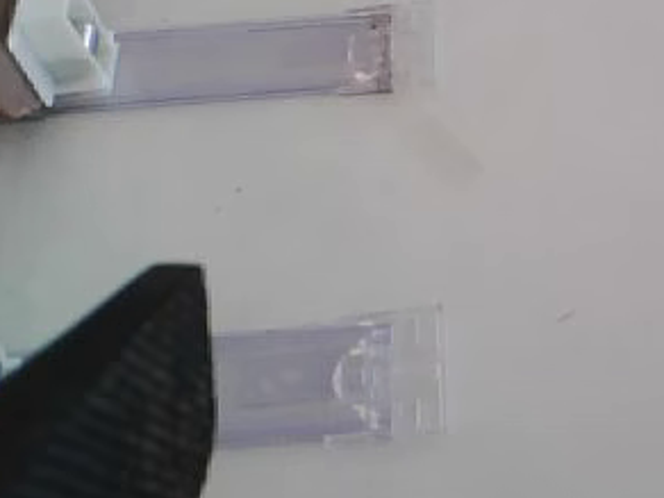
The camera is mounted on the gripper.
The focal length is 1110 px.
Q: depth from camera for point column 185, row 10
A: Estimated at 38.9 cm.
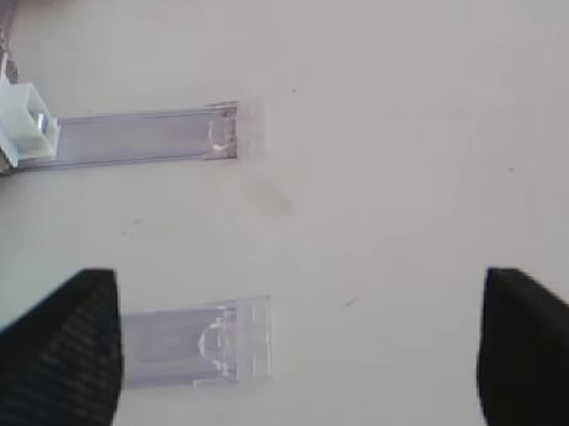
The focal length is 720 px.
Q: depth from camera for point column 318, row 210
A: Estimated at 34.3 cm.
